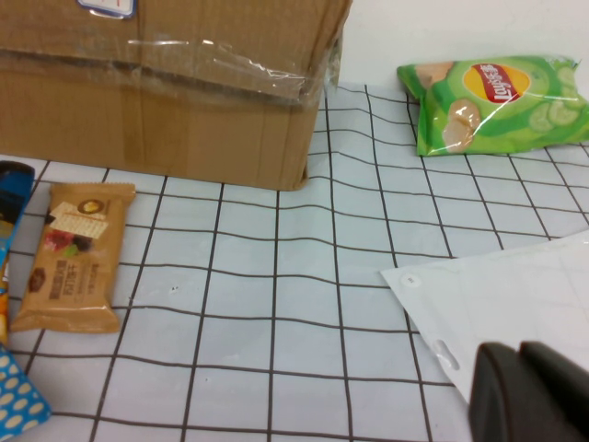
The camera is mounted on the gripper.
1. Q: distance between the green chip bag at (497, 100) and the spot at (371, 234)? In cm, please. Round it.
Just about 20 cm.
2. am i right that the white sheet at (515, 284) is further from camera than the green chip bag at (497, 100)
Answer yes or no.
no
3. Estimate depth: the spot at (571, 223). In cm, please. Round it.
The spot at (571, 223) sits about 52 cm away.
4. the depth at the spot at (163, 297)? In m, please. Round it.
About 0.38 m from the camera.
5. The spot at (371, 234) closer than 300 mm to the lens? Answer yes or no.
no
